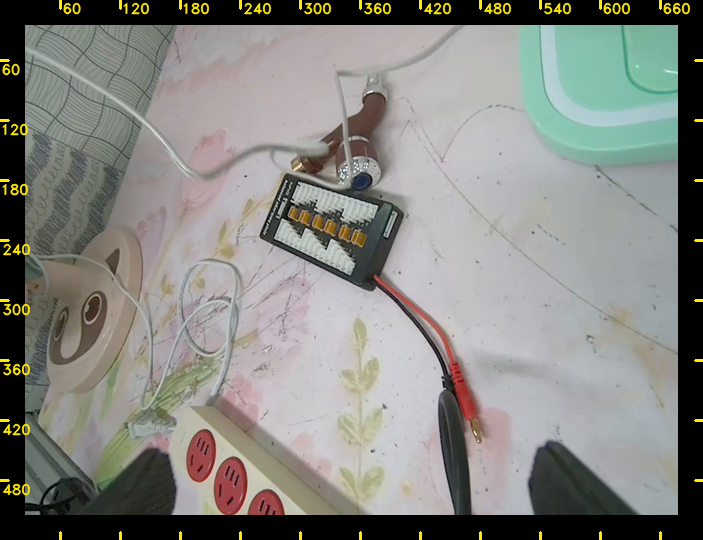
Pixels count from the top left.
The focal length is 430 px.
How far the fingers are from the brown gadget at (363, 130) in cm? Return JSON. {"answer_cm": 31.6}
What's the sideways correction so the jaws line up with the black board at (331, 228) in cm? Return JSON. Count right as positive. {"right_cm": -1.5}
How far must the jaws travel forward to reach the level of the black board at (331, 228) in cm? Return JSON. {"answer_cm": 26.5}
